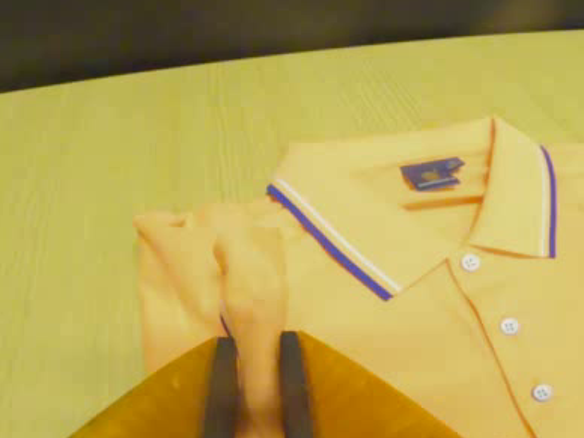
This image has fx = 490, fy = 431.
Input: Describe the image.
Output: A gripper with orange-yellow fingers holds part of a light orange polo shirt lying on a yellowish wood-grain surface, with a dark area behind it.
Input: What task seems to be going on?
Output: The gripper seems to be folding or arranging a polo shirt on a flat surface.
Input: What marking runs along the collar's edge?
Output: The collar is edged with a white stripe and a blue-purple stripe.
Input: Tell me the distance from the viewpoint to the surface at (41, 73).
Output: About 41.2 cm
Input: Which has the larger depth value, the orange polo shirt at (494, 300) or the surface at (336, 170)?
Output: The surface at (336, 170)
